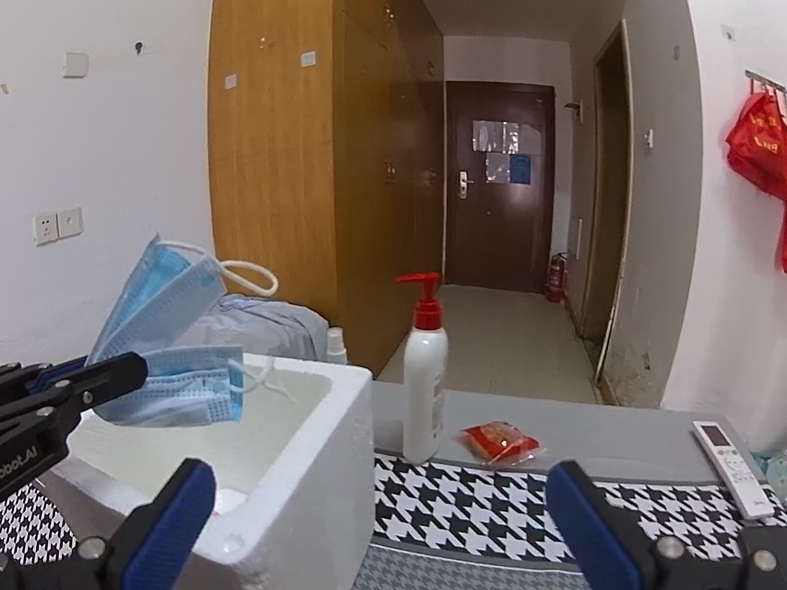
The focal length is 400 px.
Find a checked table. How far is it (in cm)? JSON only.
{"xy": [477, 517], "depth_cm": 34.2}
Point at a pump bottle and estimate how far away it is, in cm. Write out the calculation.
Pixel: (425, 387)
Edges: (403, 369), (445, 367)
Span in the image = sqrt((445 - 403)^2 + (369 - 367)^2) = 42 px
Actual span: about 4.2 cm
Depth = focal length * actual span / span in the image = 400 * 4.2 / 42 = 40.0 cm
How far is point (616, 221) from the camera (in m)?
2.194
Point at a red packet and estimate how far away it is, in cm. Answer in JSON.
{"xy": [500, 442], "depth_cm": 41.1}
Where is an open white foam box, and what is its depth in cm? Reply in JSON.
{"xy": [308, 530], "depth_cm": 18.1}
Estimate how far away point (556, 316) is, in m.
3.079
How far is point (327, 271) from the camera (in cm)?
149.7
